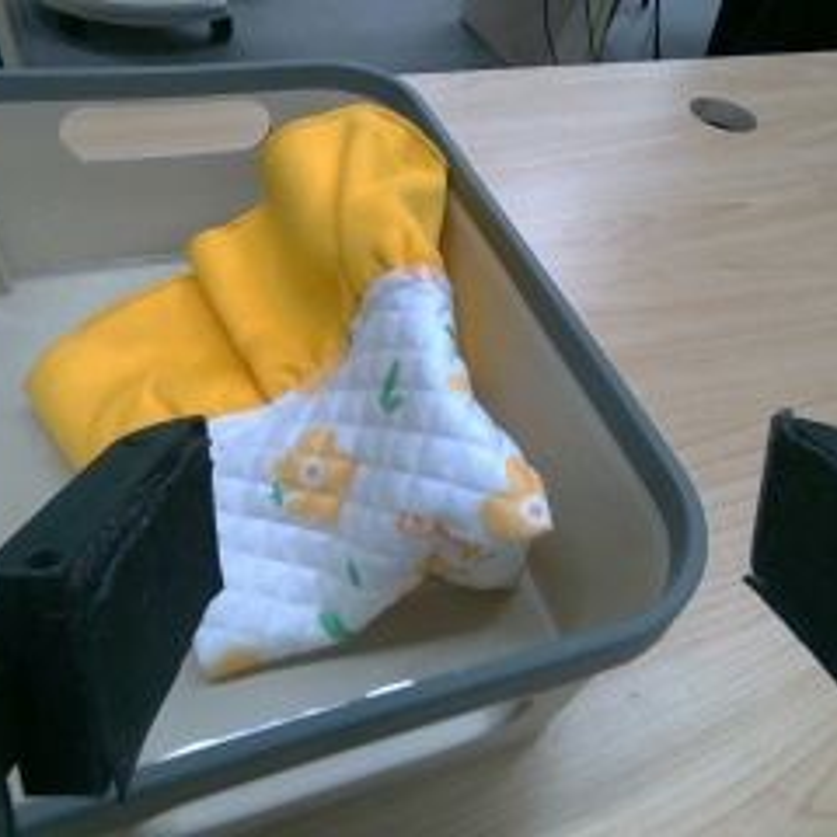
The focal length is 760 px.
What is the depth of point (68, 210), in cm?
31.9
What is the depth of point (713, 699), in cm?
24.5
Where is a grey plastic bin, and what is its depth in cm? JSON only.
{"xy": [19, 217], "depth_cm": 31.1}
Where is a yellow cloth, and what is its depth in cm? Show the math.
Location: (231, 333)
Edges: (67, 453), (427, 143)
Apparent size = √((427 - 67)² + (453 - 143)²) = 475 px
Actual size ≈ 16.3 cm
Depth = focal length · actual size / apparent size = 760 · 16.3 / 475 = 26.1 cm
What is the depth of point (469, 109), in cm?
49.5
